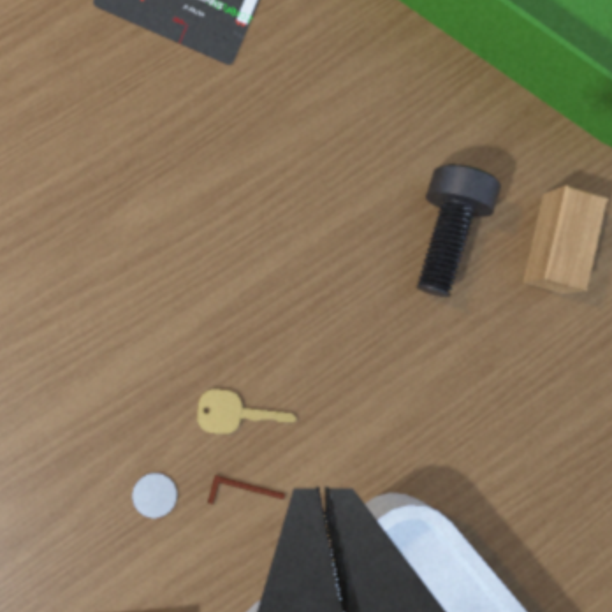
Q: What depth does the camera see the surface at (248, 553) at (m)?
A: Around 0.415 m
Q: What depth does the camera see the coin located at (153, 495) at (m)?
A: Around 0.405 m
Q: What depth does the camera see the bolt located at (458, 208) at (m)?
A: Around 0.420 m
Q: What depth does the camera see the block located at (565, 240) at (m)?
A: Around 0.430 m
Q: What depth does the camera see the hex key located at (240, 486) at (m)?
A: Around 0.413 m
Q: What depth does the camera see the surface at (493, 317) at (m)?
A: Around 0.449 m
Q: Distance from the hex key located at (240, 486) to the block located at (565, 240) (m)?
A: Around 0.225 m
